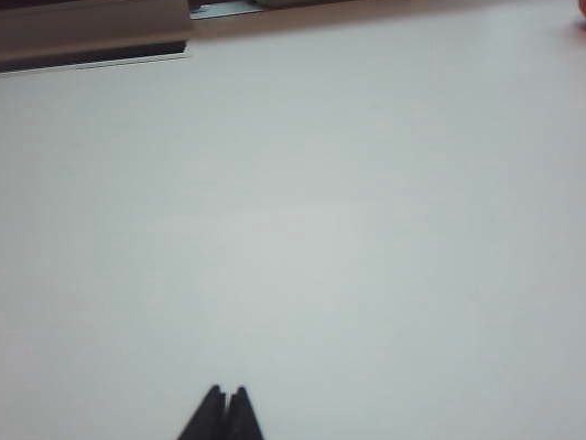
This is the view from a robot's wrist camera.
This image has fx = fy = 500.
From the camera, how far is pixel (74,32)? 0.700 meters.
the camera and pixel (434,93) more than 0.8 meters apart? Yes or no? No.
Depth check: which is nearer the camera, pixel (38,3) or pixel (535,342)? Pixel (535,342).
